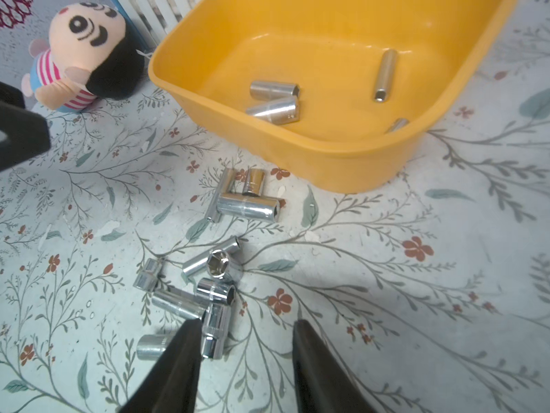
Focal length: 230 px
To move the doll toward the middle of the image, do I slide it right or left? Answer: right
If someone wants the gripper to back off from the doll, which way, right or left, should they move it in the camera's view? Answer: right
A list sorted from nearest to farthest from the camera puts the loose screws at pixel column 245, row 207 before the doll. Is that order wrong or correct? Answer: correct
